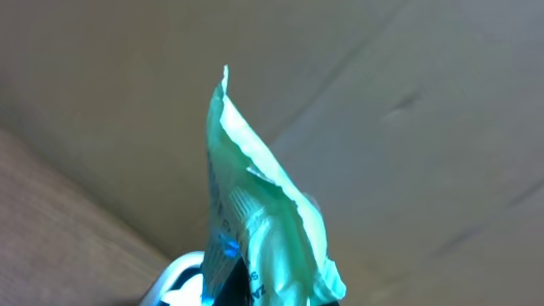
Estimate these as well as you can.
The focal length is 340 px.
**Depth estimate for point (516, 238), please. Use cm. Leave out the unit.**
22.0

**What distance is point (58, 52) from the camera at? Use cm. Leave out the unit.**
27.4

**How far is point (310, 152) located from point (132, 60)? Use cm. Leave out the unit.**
15.0

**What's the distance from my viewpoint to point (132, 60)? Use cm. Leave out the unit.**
25.6

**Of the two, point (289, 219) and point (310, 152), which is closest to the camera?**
point (289, 219)

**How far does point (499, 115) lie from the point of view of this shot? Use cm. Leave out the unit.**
19.6

